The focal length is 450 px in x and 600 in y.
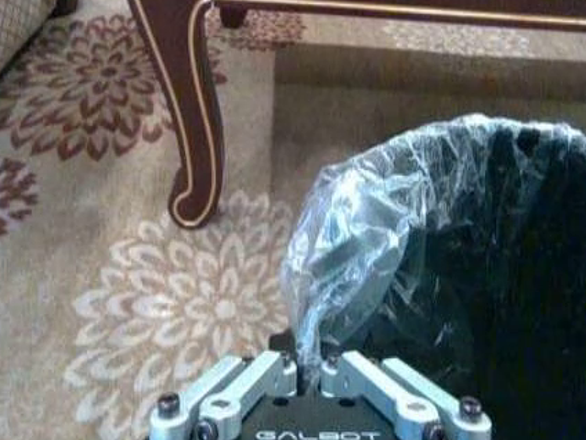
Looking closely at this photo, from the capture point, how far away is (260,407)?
5.34 inches

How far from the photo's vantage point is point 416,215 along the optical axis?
211mm

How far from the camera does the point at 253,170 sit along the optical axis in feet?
2.964

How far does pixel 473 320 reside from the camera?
25.1cm

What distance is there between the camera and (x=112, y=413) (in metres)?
0.578

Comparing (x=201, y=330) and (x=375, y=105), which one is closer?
(x=201, y=330)

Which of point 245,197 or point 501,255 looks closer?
point 501,255

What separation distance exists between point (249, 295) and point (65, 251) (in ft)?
1.038

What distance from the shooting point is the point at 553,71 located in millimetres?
1298

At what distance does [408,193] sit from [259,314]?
50.3 centimetres

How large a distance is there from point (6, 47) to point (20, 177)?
306 millimetres

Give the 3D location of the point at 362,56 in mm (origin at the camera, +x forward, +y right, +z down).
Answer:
(1256, 195, -347)

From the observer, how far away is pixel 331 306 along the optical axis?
17.6 centimetres

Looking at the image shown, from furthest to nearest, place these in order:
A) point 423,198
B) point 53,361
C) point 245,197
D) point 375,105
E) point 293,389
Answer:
point 375,105
point 245,197
point 53,361
point 423,198
point 293,389

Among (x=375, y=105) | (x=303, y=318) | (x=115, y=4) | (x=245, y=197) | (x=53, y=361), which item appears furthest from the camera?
(x=115, y=4)

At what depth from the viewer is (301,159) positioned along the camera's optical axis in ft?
3.072

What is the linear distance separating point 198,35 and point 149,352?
1.126 feet

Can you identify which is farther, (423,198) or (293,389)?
(423,198)

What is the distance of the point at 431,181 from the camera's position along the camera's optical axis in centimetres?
22.4

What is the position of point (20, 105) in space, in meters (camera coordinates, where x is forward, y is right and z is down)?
(0.983, -0.616, -0.193)

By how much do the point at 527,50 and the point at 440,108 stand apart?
48.6 cm

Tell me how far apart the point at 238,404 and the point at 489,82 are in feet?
4.160

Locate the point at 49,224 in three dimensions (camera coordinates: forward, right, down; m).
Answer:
(0.772, -0.428, 0.006)
